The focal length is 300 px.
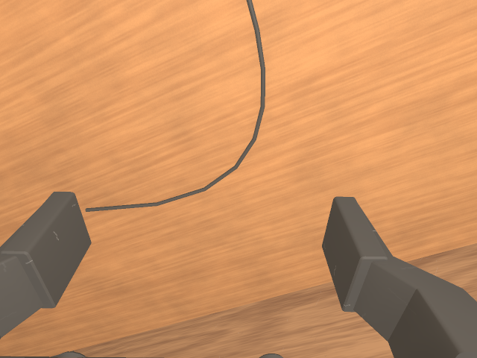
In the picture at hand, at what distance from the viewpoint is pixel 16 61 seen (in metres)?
0.237

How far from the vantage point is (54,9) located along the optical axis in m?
0.218

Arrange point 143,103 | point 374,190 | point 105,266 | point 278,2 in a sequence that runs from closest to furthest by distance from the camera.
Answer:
point 278,2 → point 143,103 → point 374,190 → point 105,266

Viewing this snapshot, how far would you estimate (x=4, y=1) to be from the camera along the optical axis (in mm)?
215

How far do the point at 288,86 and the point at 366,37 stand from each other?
6.9 cm

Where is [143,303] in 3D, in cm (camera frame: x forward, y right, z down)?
(41.4, -13.1, 17.1)

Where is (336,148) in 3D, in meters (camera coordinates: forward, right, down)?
(0.287, 0.094, -0.029)

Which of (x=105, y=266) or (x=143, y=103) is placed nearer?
(x=143, y=103)

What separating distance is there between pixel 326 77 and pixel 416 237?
231mm

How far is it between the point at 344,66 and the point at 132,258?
30.9 cm

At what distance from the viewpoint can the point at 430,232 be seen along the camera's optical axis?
35.0 centimetres

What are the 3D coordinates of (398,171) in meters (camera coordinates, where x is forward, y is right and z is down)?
(0.302, 0.161, -0.008)

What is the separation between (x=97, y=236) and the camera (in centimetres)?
34.3

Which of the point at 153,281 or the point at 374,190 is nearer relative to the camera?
the point at 374,190

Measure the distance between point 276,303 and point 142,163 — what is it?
47.4cm

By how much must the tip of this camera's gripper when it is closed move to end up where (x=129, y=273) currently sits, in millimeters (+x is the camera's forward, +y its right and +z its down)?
(268, -125, 105)

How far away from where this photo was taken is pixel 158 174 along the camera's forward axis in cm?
29.8

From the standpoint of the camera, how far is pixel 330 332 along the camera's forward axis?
0.546m

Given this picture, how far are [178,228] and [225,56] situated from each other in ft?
0.625

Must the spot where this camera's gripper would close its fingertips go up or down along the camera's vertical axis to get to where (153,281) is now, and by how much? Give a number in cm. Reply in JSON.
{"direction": "down", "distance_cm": 11.6}

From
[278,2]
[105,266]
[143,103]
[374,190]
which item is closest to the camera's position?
[278,2]

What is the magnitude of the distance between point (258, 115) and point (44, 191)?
23.0 cm

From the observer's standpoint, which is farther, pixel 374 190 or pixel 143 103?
pixel 374 190

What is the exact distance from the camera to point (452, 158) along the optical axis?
295 mm

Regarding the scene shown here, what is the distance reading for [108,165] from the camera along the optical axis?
0.292 meters

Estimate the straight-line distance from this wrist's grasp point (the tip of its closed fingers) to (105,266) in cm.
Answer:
31.5

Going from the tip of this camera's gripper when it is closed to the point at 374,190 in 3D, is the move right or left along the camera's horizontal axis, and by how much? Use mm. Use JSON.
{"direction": "right", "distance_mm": 155}
